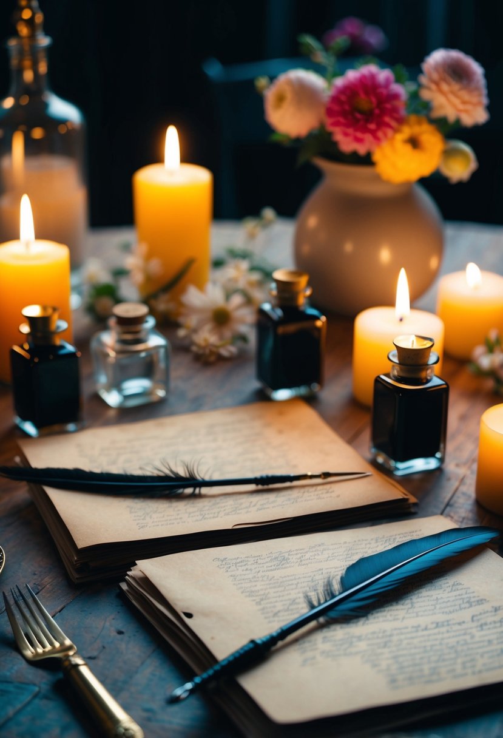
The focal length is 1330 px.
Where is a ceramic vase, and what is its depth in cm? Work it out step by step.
Pixel: (365, 238)
Edges: (296, 228), (442, 250)
Size in pixels = √((442 − 296)² + (250 − 228)²) = 148 px
Physical size ≈ 12.6 cm
Distance from the camera = focal length × physical size ÷ size in pixels = 1330 × 12.6 ÷ 148 = 113.2 cm
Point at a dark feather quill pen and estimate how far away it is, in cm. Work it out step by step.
Pixel: (352, 595)
Edges: (168, 699), (491, 528)
Size in pixels = √((491 − 168)² + (699 − 528)²) = 365 px
Physical size ≈ 21.5 cm
Distance from the camera = focal length × physical size ÷ size in pixels = 1330 × 21.5 ÷ 365 = 78.3 cm
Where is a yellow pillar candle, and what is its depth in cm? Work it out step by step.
Pixel: (173, 221)
Edges: (171, 125), (175, 304)
Size in pixels = √((175 − 171)² + (304 − 125)²) = 179 px
Physical size ≈ 15.6 cm
Distance from the camera = focal length × physical size ÷ size in pixels = 1330 × 15.6 ÷ 179 = 115.9 cm
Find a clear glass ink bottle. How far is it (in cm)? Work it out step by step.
Pixel: (410, 409)
Edges: (406, 473), (414, 335)
Size in pixels = √((414 − 406)² + (473 − 335)²) = 138 px
Physical size ≈ 9.3 cm
Distance from the camera = focal length × physical size ÷ size in pixels = 1330 × 9.3 ÷ 138 = 89.6 cm
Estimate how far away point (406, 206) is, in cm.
112.6
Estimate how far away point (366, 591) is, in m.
0.77
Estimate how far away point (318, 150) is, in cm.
111.8
